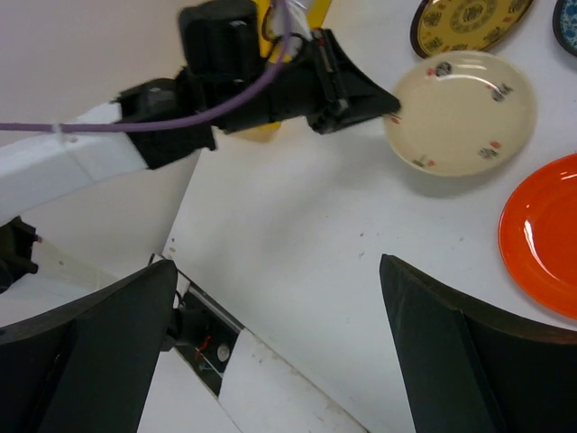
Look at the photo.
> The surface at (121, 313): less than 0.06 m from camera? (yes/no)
no
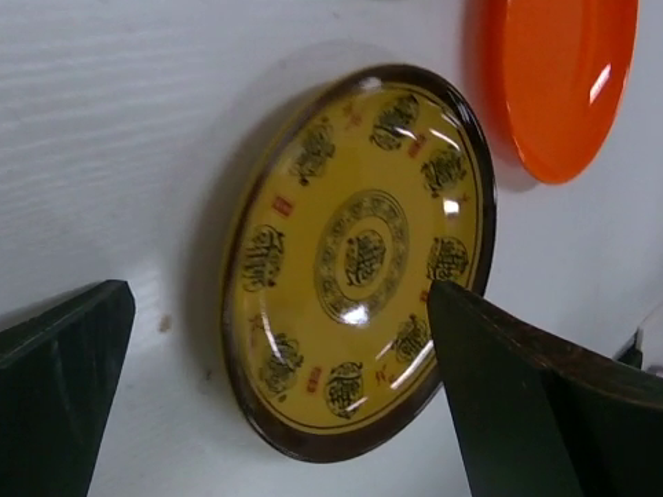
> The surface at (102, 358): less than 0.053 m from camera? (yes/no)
no
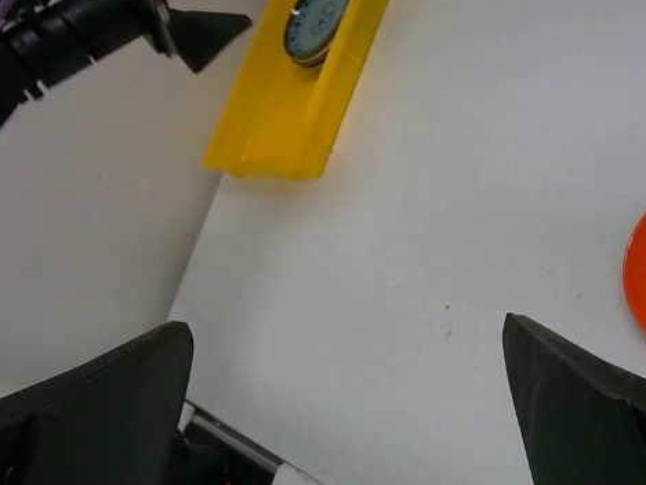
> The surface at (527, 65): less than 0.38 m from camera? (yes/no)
no
